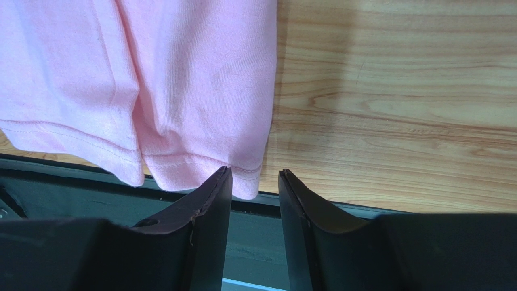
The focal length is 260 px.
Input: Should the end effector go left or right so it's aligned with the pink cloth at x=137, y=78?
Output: left
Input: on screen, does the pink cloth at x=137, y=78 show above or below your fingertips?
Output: above
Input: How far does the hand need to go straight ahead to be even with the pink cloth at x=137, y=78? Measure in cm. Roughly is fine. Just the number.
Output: 3
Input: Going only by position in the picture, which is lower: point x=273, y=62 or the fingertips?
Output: the fingertips
